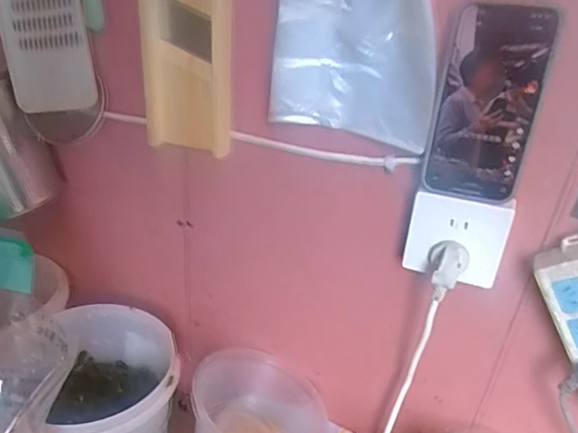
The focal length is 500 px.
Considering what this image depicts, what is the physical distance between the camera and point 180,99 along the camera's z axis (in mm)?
552

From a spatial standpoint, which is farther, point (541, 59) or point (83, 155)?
point (83, 155)

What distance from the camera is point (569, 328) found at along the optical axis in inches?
18.97

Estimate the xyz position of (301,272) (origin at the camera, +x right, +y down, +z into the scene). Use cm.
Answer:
(1.5, 7.4, 66.0)

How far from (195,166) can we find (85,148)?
0.484 ft

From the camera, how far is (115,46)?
2.222 feet

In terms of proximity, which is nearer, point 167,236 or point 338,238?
point 338,238

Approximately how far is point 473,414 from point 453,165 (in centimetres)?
31.9

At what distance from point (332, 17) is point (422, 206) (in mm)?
193

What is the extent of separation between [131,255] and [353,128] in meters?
0.387

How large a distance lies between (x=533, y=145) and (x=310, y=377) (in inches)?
15.93

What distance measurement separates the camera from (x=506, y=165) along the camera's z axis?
17.91 inches

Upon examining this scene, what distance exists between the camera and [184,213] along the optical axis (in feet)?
2.126

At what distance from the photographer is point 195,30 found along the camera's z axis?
1.780ft

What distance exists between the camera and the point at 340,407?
681 mm

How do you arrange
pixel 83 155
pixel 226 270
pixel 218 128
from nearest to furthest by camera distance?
pixel 218 128, pixel 83 155, pixel 226 270

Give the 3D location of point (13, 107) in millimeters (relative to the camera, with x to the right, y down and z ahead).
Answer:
(-350, -138, 625)

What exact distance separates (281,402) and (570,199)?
1.436ft

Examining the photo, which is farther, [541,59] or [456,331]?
[456,331]

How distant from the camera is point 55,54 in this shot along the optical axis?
584mm

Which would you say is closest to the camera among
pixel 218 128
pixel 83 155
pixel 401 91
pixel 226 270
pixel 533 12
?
pixel 533 12

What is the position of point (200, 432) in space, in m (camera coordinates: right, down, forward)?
(-0.111, 0.269, 0.612)

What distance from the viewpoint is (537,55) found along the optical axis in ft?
1.374
